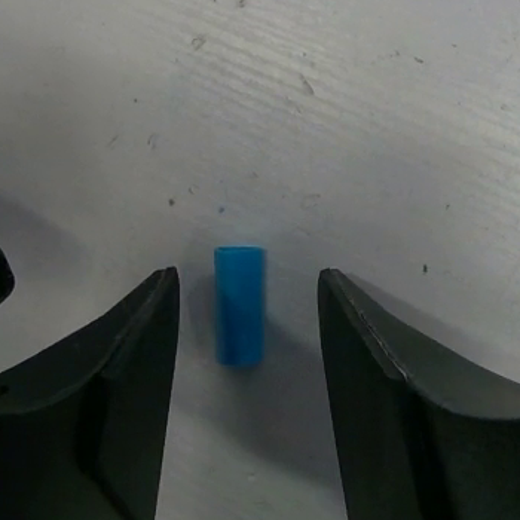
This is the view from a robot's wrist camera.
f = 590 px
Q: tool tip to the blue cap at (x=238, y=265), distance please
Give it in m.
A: 0.005 m
